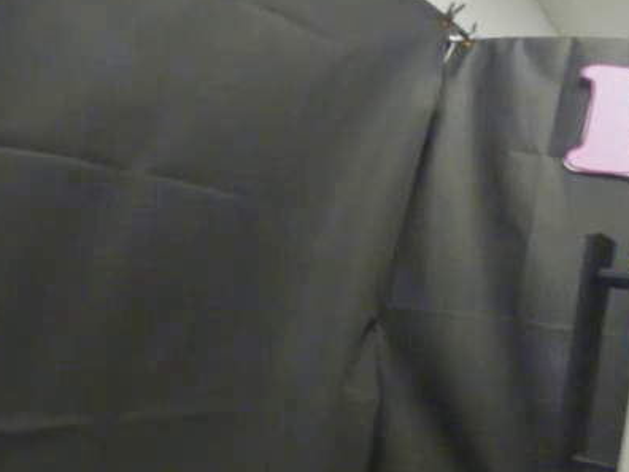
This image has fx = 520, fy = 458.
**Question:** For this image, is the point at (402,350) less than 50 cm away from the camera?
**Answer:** No.

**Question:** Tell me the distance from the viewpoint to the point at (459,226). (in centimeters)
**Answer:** Close to 101.2 cm.

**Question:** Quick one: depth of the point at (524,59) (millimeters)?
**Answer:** 1116 mm.

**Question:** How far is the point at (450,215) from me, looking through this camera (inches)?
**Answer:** Roughly 40.7 in.

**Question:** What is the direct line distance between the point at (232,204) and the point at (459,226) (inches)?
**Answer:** Estimated: 18.2 in.

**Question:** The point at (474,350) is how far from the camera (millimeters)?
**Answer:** Close to 900 mm.

